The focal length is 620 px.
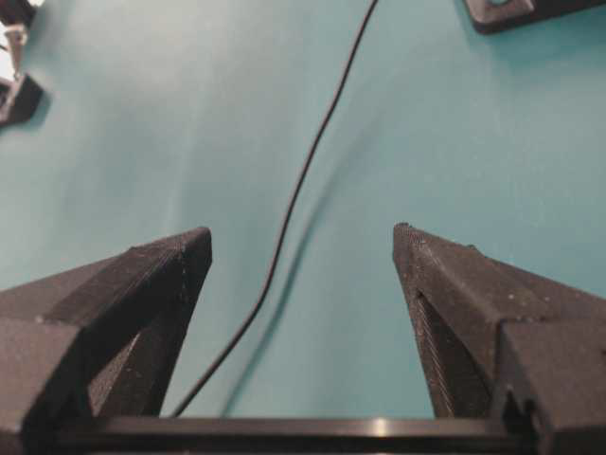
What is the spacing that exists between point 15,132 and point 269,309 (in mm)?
284

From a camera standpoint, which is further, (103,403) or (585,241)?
(585,241)

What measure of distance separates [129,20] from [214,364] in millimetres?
329

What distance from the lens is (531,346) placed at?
79 mm

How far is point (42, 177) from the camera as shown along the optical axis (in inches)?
16.98

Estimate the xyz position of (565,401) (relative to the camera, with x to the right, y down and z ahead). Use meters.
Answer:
(0.030, 0.019, 0.070)

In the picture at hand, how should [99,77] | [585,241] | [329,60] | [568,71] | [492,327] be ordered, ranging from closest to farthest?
[492,327] → [585,241] → [568,71] → [329,60] → [99,77]

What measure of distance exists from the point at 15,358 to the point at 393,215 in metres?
0.26

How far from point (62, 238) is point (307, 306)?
179mm

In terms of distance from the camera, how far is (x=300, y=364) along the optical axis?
290 mm

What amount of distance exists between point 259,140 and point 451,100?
0.12 m

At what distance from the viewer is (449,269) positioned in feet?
0.36

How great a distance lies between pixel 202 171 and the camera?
381 mm

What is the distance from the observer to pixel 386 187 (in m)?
0.33

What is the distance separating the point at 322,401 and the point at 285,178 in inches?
5.26

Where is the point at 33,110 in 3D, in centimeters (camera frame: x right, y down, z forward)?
(-20.7, -9.8, 47.9)

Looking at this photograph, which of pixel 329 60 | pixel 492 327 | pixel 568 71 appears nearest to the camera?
pixel 492 327

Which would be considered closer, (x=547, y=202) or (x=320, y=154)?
(x=547, y=202)

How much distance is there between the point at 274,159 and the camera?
365 mm

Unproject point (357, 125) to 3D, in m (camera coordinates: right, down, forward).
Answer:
(0.034, -0.064, 0.358)

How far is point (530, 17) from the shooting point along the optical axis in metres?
0.35

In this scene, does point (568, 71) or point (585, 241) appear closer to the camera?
point (585, 241)

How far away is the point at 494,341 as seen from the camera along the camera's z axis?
0.09 meters
